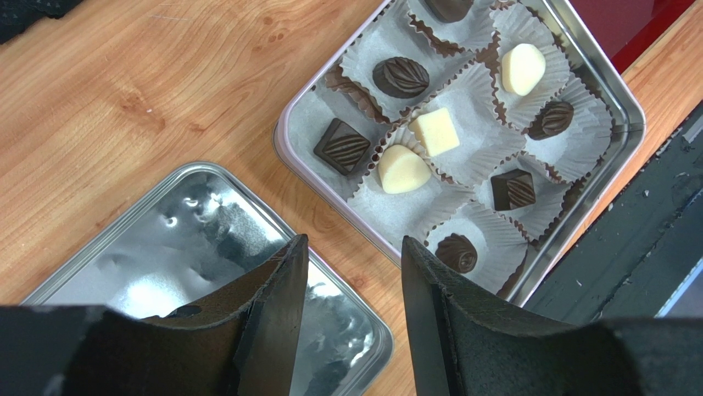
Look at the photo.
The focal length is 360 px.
What is the depth value of the rectangular silver tin seen at 619,91? Answer in metres. Round it. Use a full sentence. Answer: The camera is separated from the rectangular silver tin seen at 619,91 by 0.24 m.
What's the range from the camera to the shiny silver lid seen at 190,239? Answer in metres. Round it. Use a full sentence. Answer: Along the camera's viewing axis, the shiny silver lid seen at 190,239 is 0.21 m out.
Let me know the depth of the spot at 595,230. Answer in metres. Round it. Use a full sentence. Answer: The range from the camera to the spot at 595,230 is 0.31 m.
Which is closer to where the photo was taken from, the spot at 388,374 or the spot at 172,179? Use a full sentence. Answer: Comparing the spot at 388,374 and the spot at 172,179, the smaller distance from the camera belongs to the spot at 172,179.
Pick the nearer of the spot at 119,128 and the spot at 570,268. Use a full sentence. Answer: Depth-wise, of the spot at 119,128 and the spot at 570,268, the nearer is the spot at 119,128.
Please determine whether the spot at 279,362 is closer to the camera than the spot at 402,152. Answer yes or no. Answer: yes
